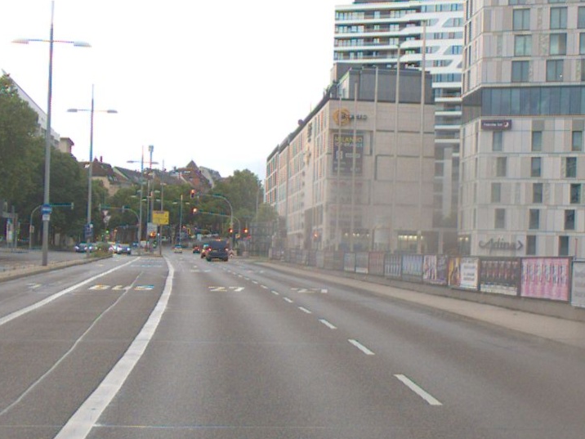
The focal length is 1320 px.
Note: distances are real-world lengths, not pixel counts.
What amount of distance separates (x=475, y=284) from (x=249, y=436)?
85.5 feet

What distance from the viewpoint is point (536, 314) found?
27450 mm

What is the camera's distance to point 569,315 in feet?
89.9

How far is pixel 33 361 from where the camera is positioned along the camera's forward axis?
55.6 feet

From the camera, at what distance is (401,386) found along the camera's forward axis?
14.8m

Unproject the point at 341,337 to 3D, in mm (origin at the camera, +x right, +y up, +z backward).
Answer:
(827, -1874, -22035)

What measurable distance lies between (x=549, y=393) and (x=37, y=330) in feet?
36.4

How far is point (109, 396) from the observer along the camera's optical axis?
43.6ft

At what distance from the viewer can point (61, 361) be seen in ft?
55.9

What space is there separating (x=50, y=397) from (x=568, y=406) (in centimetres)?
511

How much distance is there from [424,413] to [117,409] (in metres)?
2.83

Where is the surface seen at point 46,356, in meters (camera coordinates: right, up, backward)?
(-3.27, -1.73, -17.50)

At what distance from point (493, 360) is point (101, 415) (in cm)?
748

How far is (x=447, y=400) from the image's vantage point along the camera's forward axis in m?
13.3

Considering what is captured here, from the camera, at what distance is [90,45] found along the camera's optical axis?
7635 centimetres

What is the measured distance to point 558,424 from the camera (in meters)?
11.5

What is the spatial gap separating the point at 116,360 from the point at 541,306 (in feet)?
49.4

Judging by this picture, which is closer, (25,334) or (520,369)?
(520,369)

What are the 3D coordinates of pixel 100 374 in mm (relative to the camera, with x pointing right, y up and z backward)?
(-2249, -1727, -15446)
